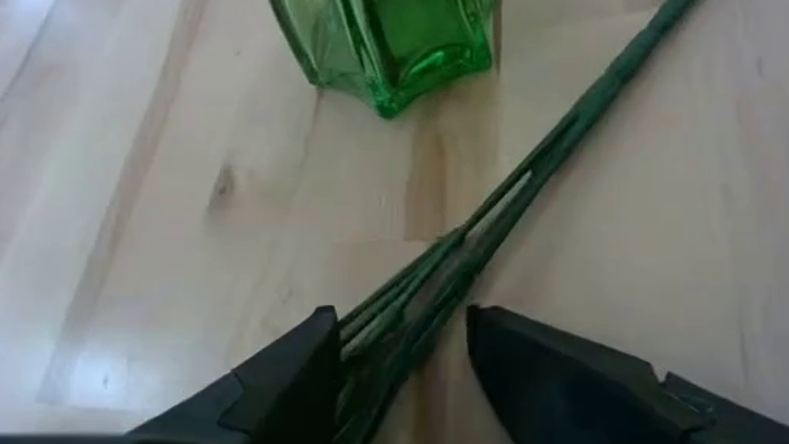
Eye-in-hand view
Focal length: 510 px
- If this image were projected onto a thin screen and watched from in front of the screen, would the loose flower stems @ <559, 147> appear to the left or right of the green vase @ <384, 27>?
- Right
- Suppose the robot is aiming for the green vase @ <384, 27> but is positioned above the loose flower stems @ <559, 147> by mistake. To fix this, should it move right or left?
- Left
